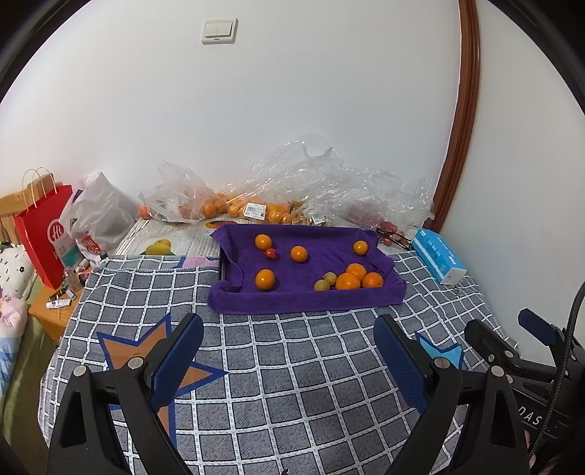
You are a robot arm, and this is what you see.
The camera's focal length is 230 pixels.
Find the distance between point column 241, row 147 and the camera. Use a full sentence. The z-distance from the camera to point column 241, row 147 is 21.2in.
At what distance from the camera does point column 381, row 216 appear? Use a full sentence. The camera depth at point column 381, row 216 is 21.4in.
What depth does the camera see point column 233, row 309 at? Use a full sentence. The camera depth at point column 233, row 309 is 12.5in.
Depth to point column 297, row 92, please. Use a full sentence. Looking through the camera, point column 297, row 92 is about 18.3in away.
